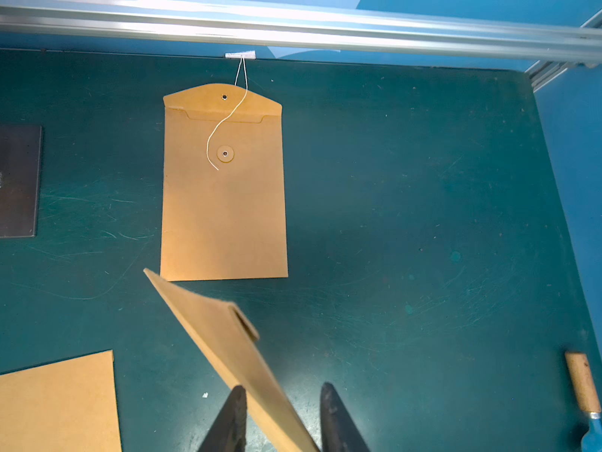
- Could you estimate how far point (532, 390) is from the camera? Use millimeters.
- 399 millimeters.
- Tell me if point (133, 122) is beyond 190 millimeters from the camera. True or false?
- True.
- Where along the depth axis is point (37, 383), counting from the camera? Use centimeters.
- 26.0 centimeters.
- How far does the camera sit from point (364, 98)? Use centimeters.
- 44.7 centimeters.
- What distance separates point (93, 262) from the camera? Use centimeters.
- 30.2 centimeters.
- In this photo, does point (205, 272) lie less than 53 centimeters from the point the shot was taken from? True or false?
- True.
